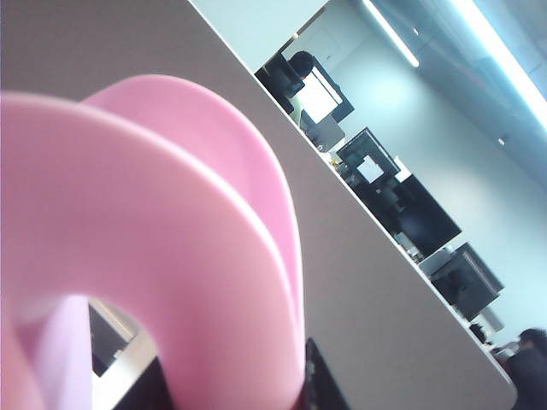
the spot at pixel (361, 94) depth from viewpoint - 15.3 ft
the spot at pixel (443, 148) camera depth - 14.8 ft
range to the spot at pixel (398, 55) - 15.1 ft
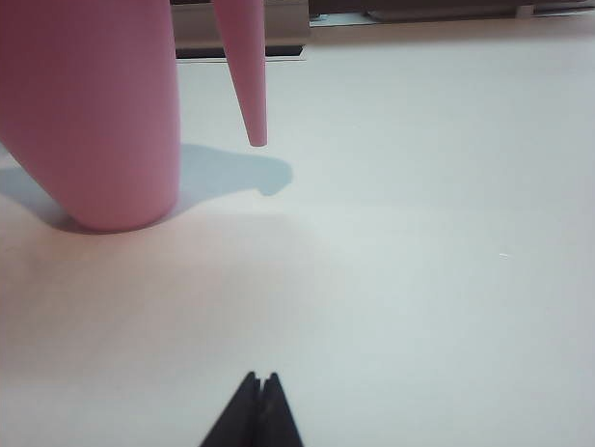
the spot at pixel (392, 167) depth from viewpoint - 1.2 ft
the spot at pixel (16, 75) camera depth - 0.8 ft
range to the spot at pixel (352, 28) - 2.3 ft
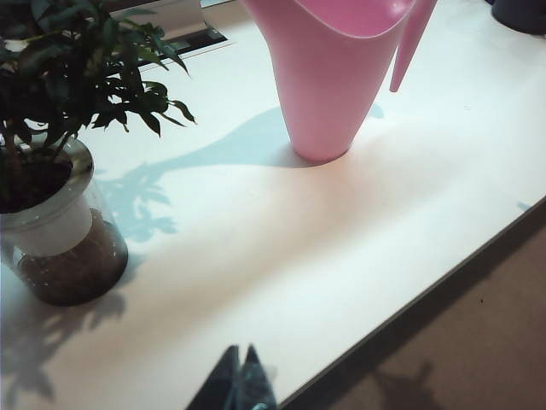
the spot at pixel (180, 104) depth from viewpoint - 1.1 ft
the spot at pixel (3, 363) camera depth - 1.2 ft
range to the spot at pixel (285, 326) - 1.3 ft
